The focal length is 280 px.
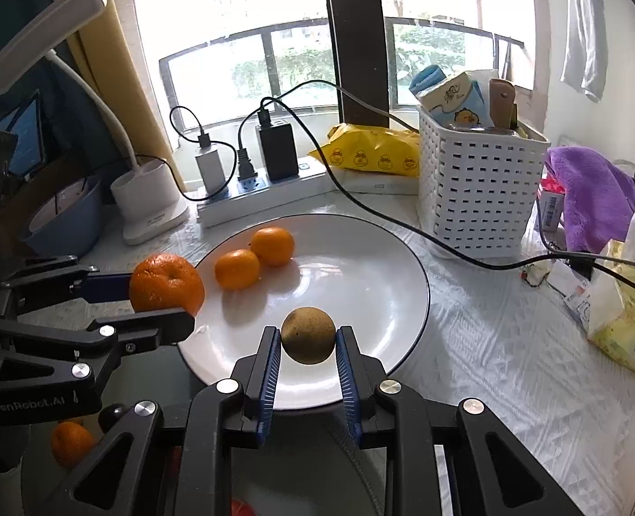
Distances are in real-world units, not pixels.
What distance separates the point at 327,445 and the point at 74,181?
0.585 m

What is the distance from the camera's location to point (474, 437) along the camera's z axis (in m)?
0.052

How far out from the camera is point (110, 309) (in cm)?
22.2

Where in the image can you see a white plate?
(382, 281)

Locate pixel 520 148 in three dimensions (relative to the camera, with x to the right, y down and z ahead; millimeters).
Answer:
(148, -80, 149)

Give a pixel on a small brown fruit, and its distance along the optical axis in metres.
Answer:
[307,335], 0.112 metres

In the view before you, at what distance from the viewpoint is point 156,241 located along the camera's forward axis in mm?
303

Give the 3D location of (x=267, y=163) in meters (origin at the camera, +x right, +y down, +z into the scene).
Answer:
(-0.057, -0.109, 0.302)

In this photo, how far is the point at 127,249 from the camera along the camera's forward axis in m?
0.298

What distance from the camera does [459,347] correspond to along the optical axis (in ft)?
0.535

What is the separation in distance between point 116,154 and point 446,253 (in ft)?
1.541

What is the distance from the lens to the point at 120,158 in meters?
0.337

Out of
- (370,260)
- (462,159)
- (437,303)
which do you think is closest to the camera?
(462,159)

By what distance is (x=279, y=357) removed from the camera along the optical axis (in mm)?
110

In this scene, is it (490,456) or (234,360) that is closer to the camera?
(490,456)

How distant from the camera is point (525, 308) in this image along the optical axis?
0.565 feet

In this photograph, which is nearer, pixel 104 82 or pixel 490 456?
pixel 490 456

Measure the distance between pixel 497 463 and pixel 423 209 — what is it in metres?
0.239

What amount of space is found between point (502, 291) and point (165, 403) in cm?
26.8
